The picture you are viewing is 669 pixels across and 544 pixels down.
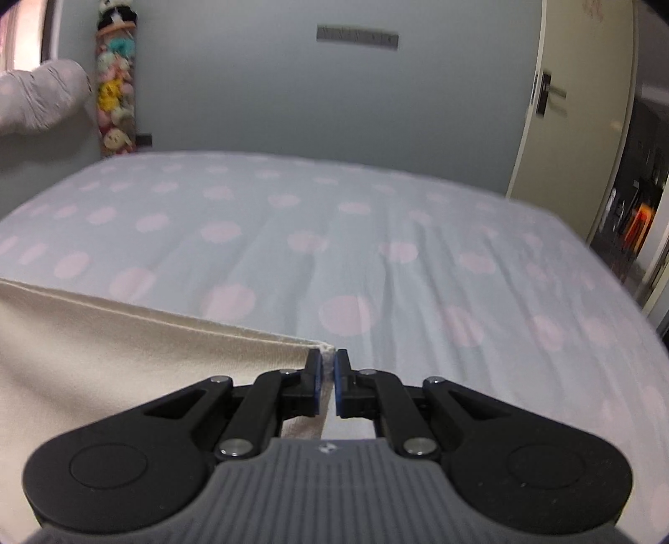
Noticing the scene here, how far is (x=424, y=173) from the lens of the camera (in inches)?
59.71

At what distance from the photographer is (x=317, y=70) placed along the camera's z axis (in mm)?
1335

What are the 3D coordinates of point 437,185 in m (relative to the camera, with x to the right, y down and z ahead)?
(0.327, -0.287, 0.860)

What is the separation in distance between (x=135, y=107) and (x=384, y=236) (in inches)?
77.01

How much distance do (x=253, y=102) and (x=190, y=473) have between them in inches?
70.01

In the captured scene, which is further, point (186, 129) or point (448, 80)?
point (186, 129)

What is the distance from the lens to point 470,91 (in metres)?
1.236

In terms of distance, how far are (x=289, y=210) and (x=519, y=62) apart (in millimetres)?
1491

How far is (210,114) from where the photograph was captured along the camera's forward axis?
1525 mm

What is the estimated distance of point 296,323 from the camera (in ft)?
1.174

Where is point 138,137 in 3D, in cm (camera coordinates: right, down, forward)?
(-126.9, -96.5, 164.5)

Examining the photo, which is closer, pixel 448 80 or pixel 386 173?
pixel 386 173

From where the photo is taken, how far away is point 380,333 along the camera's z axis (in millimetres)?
356

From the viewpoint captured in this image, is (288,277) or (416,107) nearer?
(288,277)

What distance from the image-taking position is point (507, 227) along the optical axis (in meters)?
0.673

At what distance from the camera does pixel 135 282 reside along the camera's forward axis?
380mm

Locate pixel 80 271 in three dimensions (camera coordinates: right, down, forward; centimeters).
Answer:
(-38.9, -1.5, 37.8)

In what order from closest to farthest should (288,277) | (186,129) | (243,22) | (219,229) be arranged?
(288,277) → (219,229) → (243,22) → (186,129)

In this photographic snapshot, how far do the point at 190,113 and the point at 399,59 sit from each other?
1.211m

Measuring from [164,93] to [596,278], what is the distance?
86.33 inches

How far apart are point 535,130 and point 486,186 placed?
0.437 metres

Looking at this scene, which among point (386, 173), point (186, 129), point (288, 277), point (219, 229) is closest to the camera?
point (288, 277)

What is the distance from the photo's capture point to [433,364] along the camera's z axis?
0.322 meters
